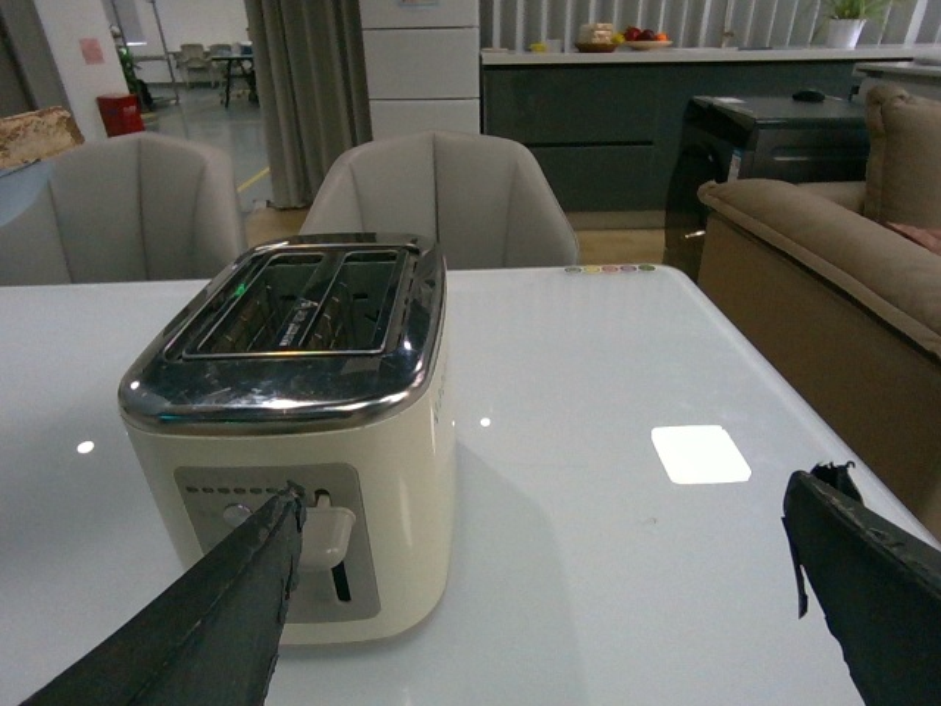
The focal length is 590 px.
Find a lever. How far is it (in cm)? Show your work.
Location: (331, 530)
Endpoints: (321, 572), (332, 508)
Span in pixels = √((332 − 321)² + (572 − 508)²) = 65 px
Actual span ≈ 2.9 cm
Distance = focal length × actual span / span in pixels = 590 × 2.9 / 65 = 26.3 cm
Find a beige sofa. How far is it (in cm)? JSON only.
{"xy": [824, 250], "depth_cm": 118.0}
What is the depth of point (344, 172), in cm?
99.2
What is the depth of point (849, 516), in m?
0.084
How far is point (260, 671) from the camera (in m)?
0.084
